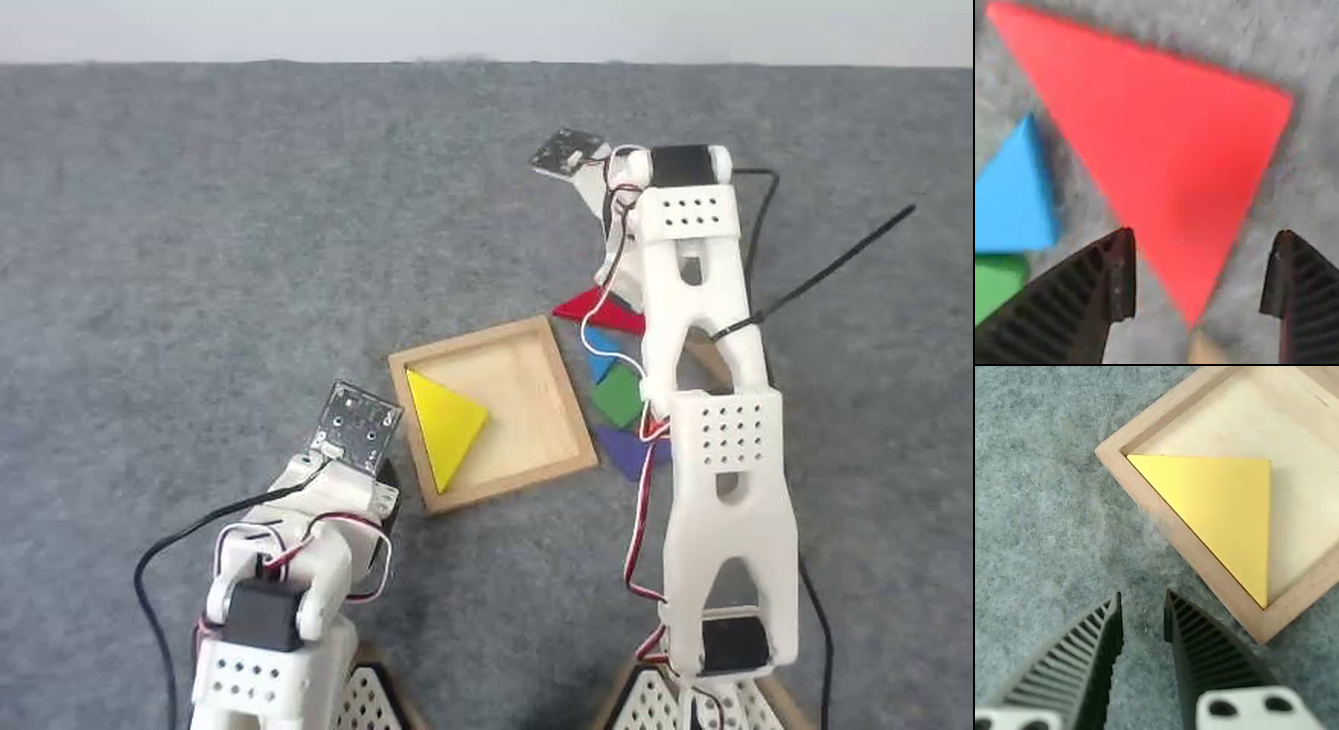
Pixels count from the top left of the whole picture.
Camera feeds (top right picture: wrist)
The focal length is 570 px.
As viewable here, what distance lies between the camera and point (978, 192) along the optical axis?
0.452 ft

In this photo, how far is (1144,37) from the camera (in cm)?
12.9

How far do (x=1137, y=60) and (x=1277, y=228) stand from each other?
6.0 centimetres

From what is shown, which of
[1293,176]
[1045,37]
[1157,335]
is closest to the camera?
[1045,37]

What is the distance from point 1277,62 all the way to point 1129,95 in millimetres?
35

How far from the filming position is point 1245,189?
13.9 cm

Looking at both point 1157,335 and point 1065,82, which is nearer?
point 1065,82

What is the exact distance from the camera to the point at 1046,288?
10.4 centimetres

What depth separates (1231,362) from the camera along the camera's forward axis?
17.5cm

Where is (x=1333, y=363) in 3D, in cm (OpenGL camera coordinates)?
(2.7, -2.7, -8.9)

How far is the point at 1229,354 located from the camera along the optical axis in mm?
174

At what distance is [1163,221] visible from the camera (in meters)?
0.144

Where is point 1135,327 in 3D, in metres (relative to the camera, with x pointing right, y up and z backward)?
(-0.006, -0.042, -0.168)

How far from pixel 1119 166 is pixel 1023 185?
0.074 feet

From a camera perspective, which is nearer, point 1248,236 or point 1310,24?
point 1310,24

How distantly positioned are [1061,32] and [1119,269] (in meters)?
0.052

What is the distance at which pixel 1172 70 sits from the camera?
0.126m
